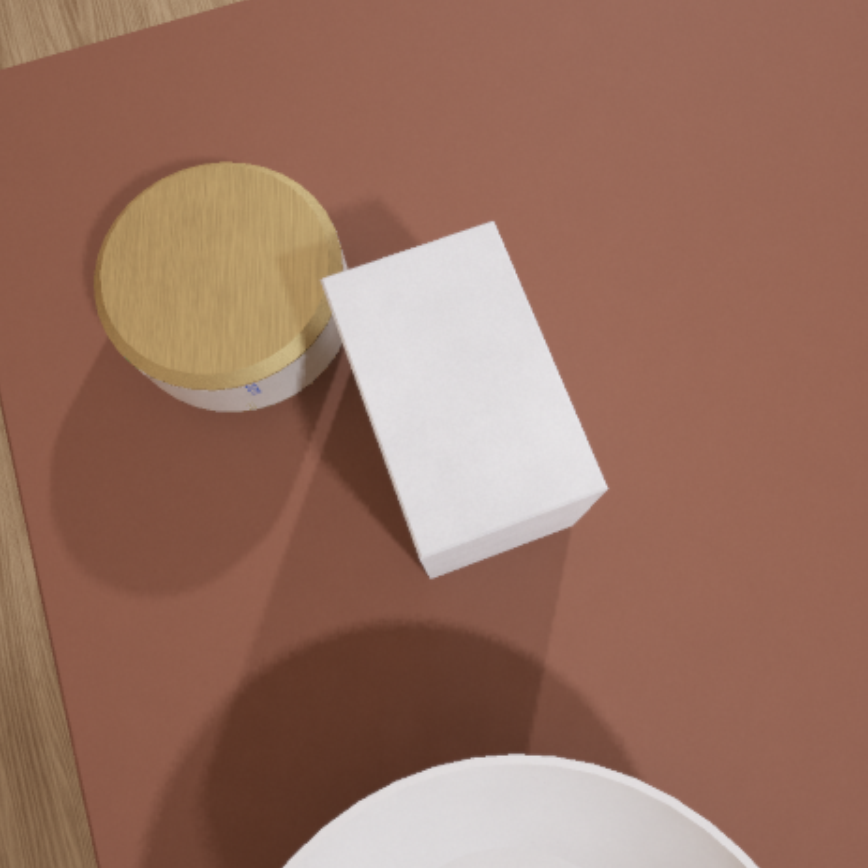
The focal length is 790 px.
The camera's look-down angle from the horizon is 75°.
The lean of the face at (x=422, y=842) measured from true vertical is 39°.
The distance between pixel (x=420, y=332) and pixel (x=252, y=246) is 3.3 inches.
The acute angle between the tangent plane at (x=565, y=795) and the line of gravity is 32°.
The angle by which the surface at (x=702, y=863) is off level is 63°.
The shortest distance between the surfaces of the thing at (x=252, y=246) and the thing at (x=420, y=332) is 0.2 inches.
